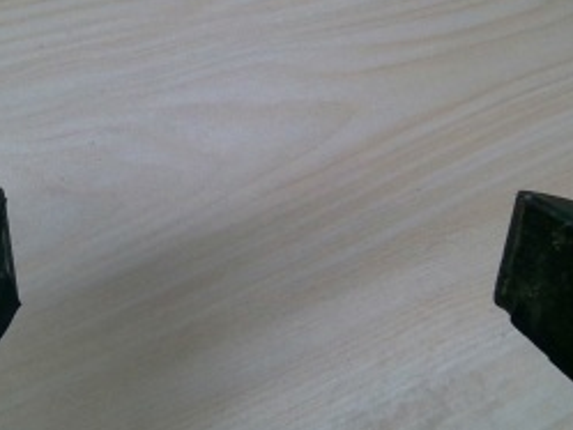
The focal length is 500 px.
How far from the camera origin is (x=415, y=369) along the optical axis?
0.584 ft

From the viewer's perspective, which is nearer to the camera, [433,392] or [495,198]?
[433,392]

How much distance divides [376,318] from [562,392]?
0.249 feet

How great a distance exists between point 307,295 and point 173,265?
46 mm

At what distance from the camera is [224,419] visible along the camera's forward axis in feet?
0.50

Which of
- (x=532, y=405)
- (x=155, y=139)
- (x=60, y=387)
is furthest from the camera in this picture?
(x=532, y=405)

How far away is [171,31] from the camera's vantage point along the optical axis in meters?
0.18

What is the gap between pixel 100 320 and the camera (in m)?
0.15

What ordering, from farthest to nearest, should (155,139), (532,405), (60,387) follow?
(532,405), (155,139), (60,387)

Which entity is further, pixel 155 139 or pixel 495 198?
pixel 495 198

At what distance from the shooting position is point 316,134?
0.19 meters

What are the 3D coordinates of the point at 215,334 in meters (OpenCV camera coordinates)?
(-0.023, 0.038, 0.158)

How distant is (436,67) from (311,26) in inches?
2.19

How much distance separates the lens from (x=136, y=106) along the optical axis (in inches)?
6.61

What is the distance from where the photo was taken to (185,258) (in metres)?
0.16

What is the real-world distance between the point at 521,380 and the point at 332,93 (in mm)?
125

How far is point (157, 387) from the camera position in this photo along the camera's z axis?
0.15 m

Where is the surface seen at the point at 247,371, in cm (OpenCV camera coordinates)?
(-1.3, 5.0, 15.9)

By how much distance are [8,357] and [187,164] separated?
0.08 m

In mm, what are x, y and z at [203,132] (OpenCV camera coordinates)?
(-30, -29, 174)

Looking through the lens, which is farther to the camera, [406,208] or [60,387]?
[406,208]

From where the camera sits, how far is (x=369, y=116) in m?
0.20

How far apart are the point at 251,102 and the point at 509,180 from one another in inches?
4.30
